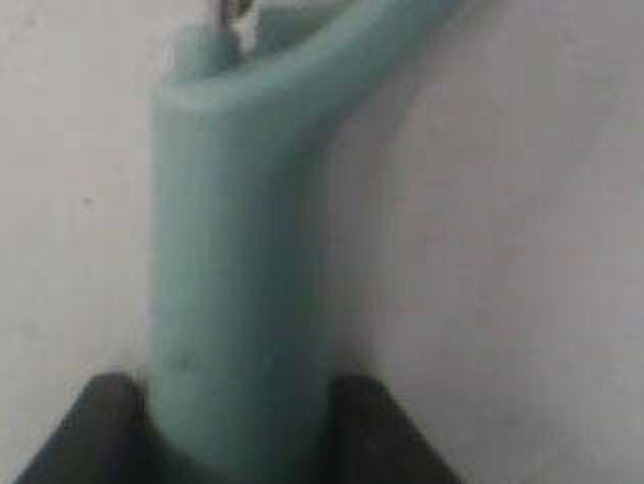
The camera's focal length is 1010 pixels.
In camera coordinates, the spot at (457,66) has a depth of 0.100 m.
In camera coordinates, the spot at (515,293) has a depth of 0.111 m.
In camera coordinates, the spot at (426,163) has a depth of 0.104 m.
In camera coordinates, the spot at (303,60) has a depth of 0.092 m.
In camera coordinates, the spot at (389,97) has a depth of 0.101 m.
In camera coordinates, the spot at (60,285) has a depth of 0.109 m.
